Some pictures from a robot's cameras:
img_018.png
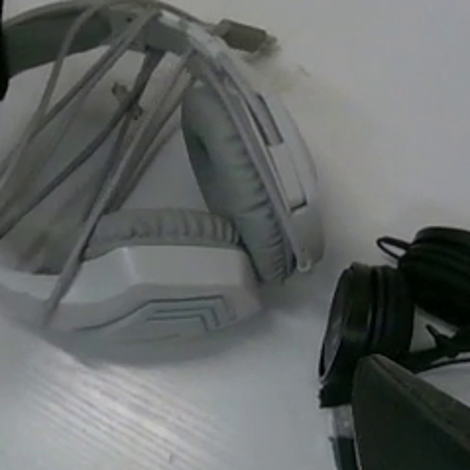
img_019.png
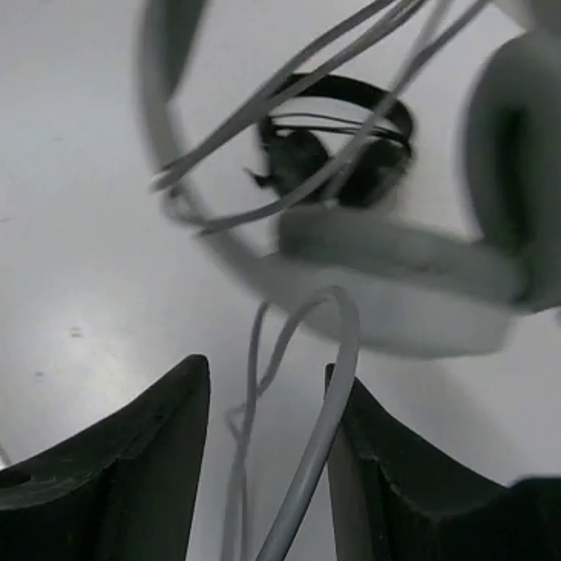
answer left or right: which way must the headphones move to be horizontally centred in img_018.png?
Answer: right
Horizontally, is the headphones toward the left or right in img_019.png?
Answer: right
